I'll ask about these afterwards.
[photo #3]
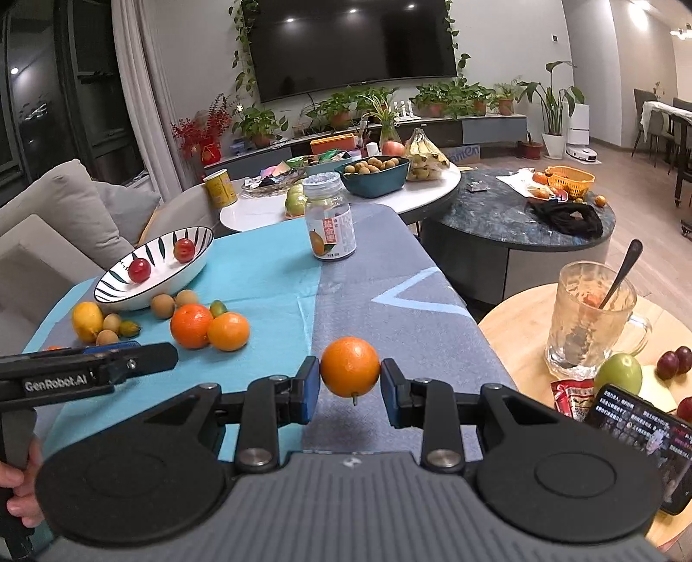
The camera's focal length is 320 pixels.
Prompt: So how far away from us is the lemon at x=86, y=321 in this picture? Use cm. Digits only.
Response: 27

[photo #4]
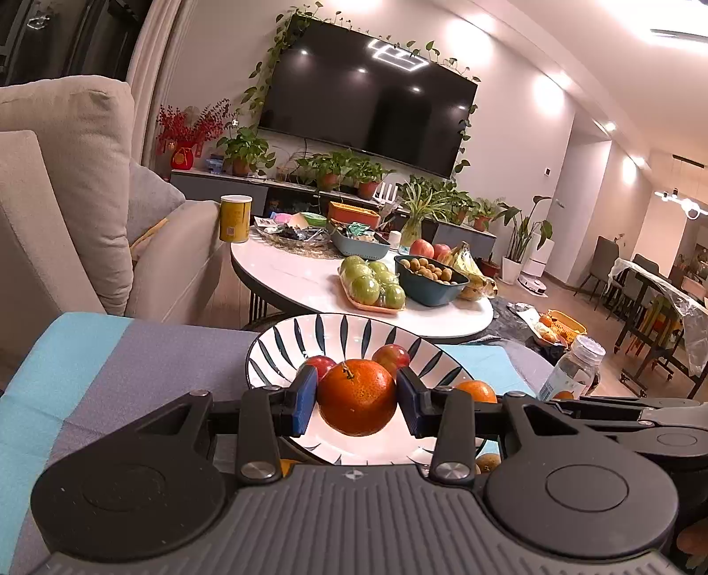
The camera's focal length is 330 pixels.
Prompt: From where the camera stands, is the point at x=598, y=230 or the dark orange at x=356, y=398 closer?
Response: dark orange at x=356, y=398

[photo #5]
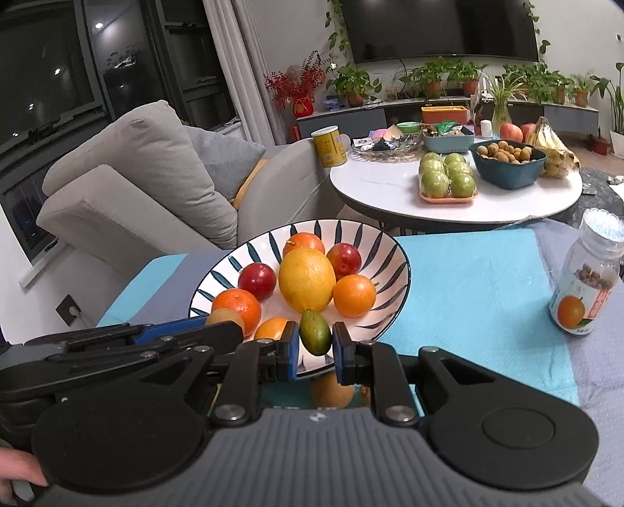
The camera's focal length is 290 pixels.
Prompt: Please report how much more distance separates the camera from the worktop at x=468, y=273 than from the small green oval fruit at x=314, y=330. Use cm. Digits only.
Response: 10

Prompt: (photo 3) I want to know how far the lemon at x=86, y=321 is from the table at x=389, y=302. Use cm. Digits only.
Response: 33

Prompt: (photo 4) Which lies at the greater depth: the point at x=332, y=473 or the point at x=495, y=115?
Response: point at x=495, y=115

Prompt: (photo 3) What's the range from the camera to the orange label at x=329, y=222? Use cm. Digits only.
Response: 31

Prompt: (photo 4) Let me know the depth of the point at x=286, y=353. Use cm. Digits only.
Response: 26

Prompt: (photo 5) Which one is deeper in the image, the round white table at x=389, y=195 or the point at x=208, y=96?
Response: point at x=208, y=96

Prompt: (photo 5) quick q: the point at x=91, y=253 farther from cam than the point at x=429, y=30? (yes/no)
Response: No

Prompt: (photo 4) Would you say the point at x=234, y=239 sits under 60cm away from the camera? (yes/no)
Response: No

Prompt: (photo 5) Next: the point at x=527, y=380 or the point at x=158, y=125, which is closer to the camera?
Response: point at x=527, y=380

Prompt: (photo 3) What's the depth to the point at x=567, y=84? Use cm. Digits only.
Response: 228

